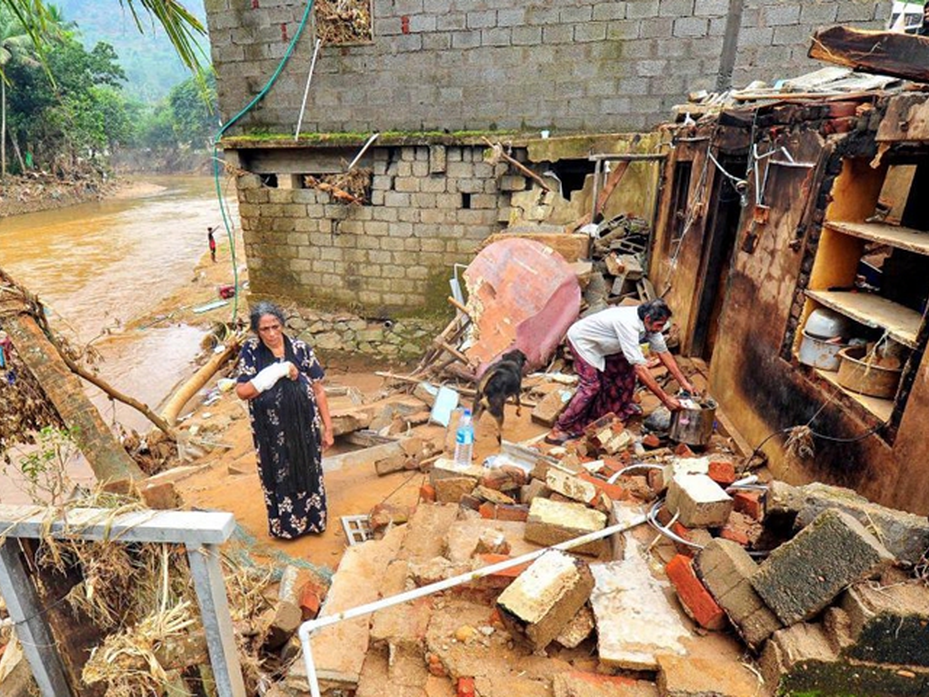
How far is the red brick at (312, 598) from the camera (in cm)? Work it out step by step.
Opposite edges: (314, 582), (305, 620)
True size ≈ 21.9 cm
Size in the image = √((314 − 305)² + (620 − 582)²) = 39 px
Focal length ≈ 550 px
Depth = focal length × true size ÷ size in the image = 550 × 21.9 ÷ 39 = 308.8 cm
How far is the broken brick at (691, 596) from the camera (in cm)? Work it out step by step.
Opposite edges: (674, 555), (719, 630)
True size ≈ 38.1 cm
Size in the image = √((719 − 674)² + (630 − 555)²) = 87 px
Depth = focal length × true size ÷ size in the image = 550 × 38.1 ÷ 87 = 240.9 cm
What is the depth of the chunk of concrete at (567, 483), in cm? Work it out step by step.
Opposite edges: (545, 474), (596, 496)
True size ≈ 31.1 cm
Size in the image = √((596 − 545)² + (496 − 474)²) = 56 px
Depth = focal length × true size ÷ size in the image = 550 × 31.1 ÷ 56 = 305.4 cm
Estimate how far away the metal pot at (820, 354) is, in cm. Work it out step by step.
Opposite edges: (797, 355), (839, 361)
True size ≈ 26.4 cm
Size in the image = √((839 − 797)² + (361 − 355)²) = 42 px
Depth = focal length × true size ÷ size in the image = 550 × 26.4 ÷ 42 = 345.7 cm
